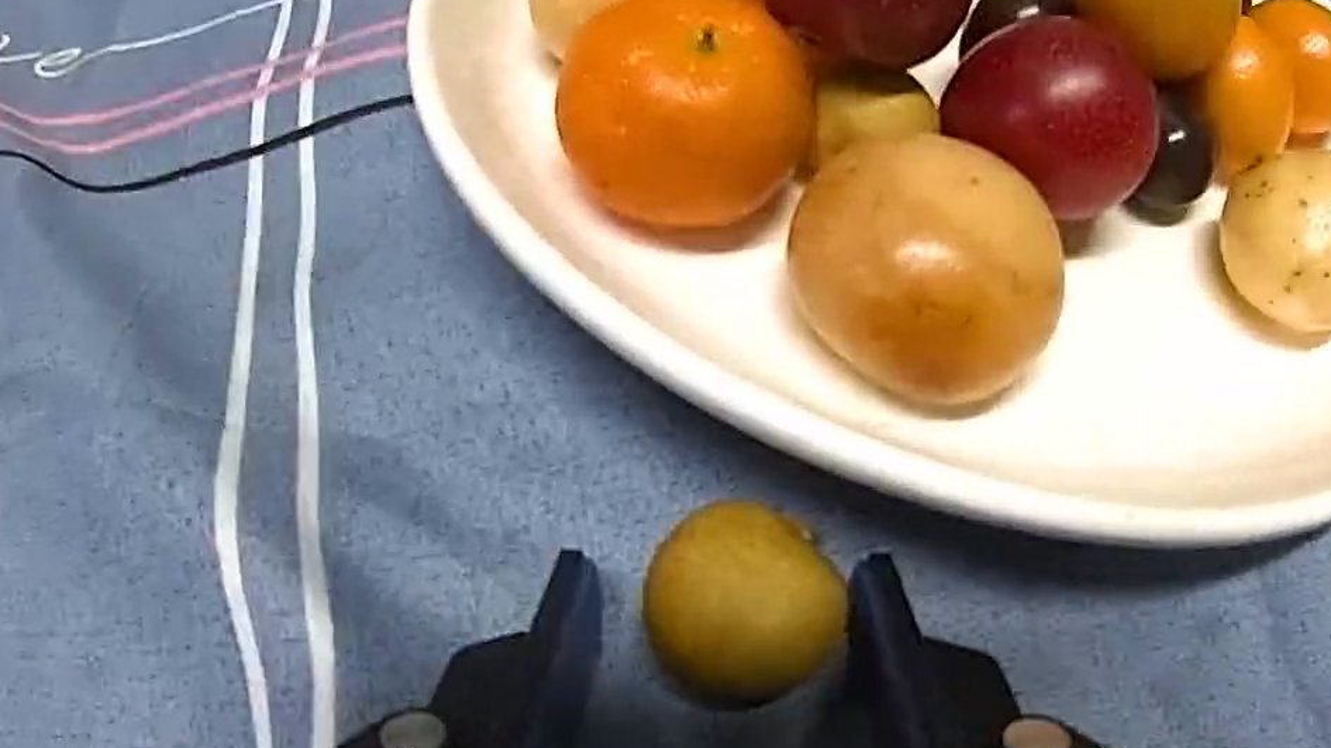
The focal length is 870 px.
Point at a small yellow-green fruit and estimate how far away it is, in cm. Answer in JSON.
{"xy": [744, 603], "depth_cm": 10.8}
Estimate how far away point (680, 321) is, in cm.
13.7
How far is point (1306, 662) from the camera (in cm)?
11.8
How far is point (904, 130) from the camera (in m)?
0.149
